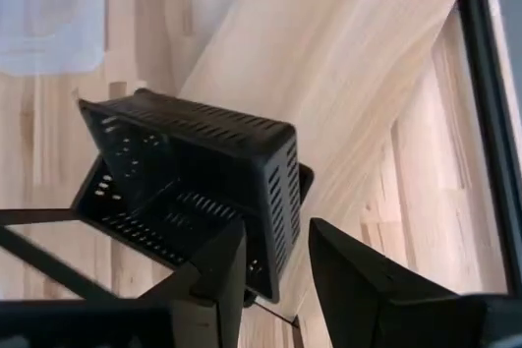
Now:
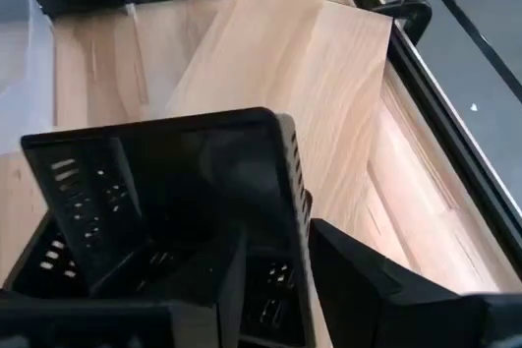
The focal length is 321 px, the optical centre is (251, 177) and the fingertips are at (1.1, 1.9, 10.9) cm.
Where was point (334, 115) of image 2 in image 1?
[370, 80]
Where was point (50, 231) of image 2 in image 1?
[102, 168]
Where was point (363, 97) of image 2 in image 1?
[408, 60]
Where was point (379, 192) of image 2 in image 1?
[397, 157]
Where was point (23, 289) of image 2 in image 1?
[84, 211]
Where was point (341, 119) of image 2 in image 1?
[377, 84]
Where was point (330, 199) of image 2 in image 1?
[341, 166]
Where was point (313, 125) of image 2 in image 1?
[344, 88]
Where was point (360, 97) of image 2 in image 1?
[404, 60]
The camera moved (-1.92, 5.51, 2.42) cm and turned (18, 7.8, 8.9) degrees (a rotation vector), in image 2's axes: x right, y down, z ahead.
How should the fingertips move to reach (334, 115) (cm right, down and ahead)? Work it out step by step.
In image 1: (370, 80)
Lens distortion: small
Without the rotation = (370, 80) rotated by (-18, -7.8, -8.9) degrees = (310, 173)
Shift in y = 173 − 115 = 58 px
Pixels from centre = 173 − 177 = -4 px
Depth = (focal length × move down − pixels from centre × move ahead) ÷ shift = (321 × 5.51 − (-4) × 2.42) ÷ 58 = (1768.71 − (-9.68)) ÷ 58 = 1778.39 ÷ 58 = 30.7 cm
Right of the camera = (x − centre x) × depth ÷ focal length = (334 − 251) × 30.7 ÷ 321 = 7.9 cm
Down from the camera = (y − centre y) × depth ÷ focal length = (115 − 177) × 30.7 ÷ 321 = -5.9 cm
Offset = (right, down, depth) − fingertips = (7.9, -5.9, 30.7) − (1.1, 1.9, 10.9) = (6.8, -7.8, 19.8) cm
Between the fingers? no
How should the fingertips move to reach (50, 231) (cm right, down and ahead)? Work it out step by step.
In image 1: (102, 168)
Lens distortion: small
Without the rotation = (102, 168) rotated by (-18, -7.8, -8.9) degrees = (43, 306)
Shift in y = 306 − 231 = 75 px
Pixels from centre = 306 − 177 = 129 px
Depth = (focal length × move down − pixels from centre × move ahead) ÷ shift = (321 × 5.51 − 129 × 2.42) ÷ 75 = (1768.71 − 312.18) ÷ 75 = 1456.53 ÷ 75 = 19.4 cm
Right of the camera ≈ -12.3 cm
Down from the camera ≈ 3.3 cm
Offset = (right, down, depth) − fingertips = (-12.3, 3.3, 19.4) − (1.1, 1.9, 10.9) = (-13.4, 1.4, 8.5) cm
Between the fingers? no
